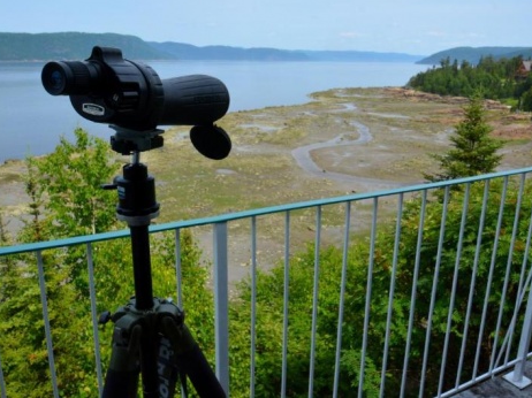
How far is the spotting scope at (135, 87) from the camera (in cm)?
82.2
